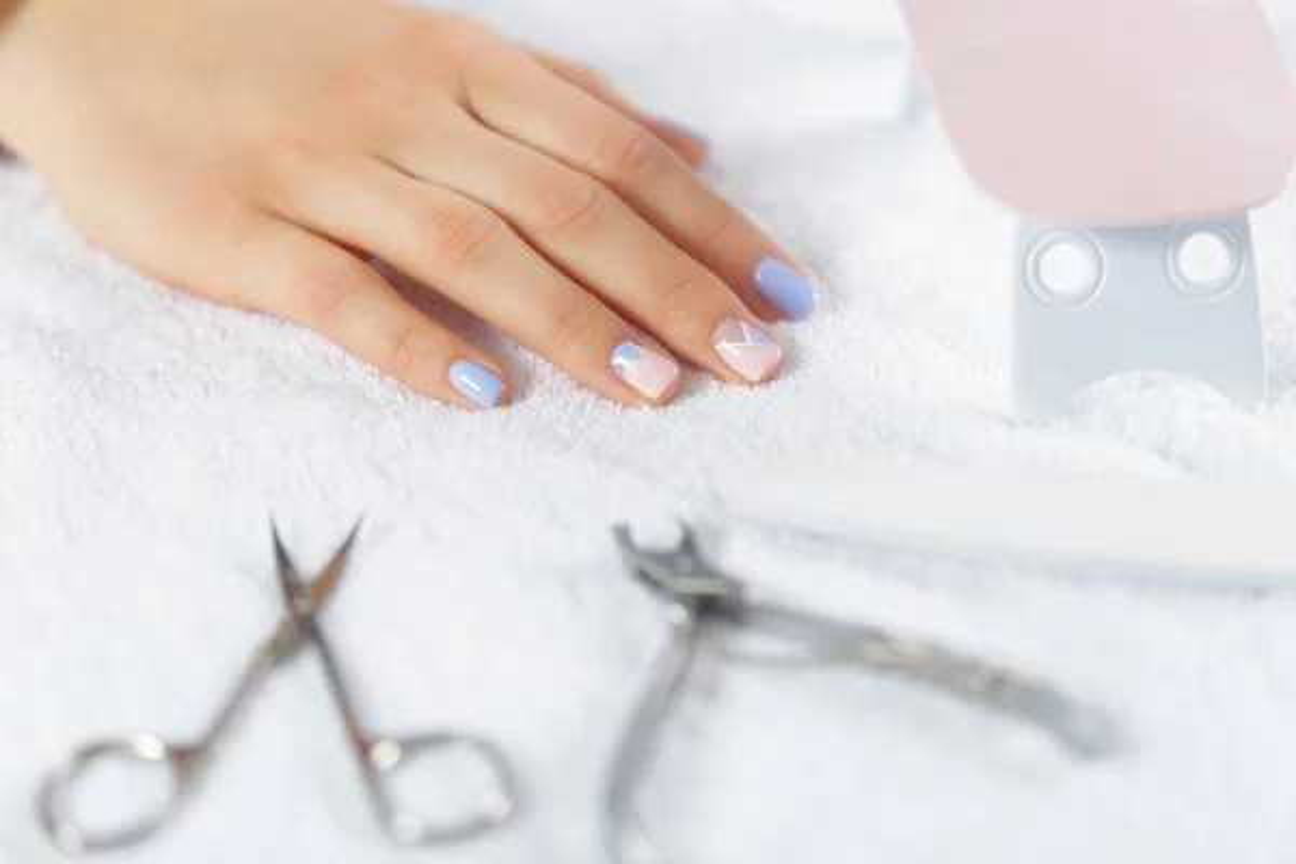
1. Measure the scissors handle ring at x=109, y=752 for me, longest side. Answer in cm.
2.9 centimeters.
2. How wide does the hand have to open to take the metal manicure tool at x=236, y=703, in cm?
7.7 centimeters.
3. If you stretched a string from the metal manicure tool at x=236, y=703 straight to the scissors handle ring at x=109, y=752, how long would it be, in cm?
2.3 centimeters.
4. How long is the scissors blade at x=314, y=588 in reality, in cm?
3.1 centimeters.
